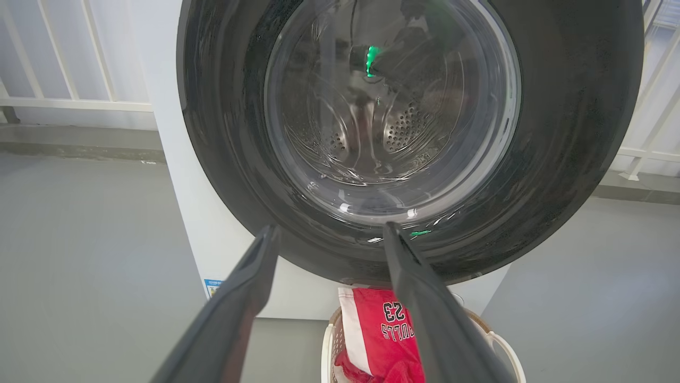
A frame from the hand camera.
The estimated depth of the point at (563, 135) from the camera is 274 mm.
Looking through the camera, the point at (542, 350) is about 522 mm away.
The distance between the lens and the point at (66, 257) is 607 mm.
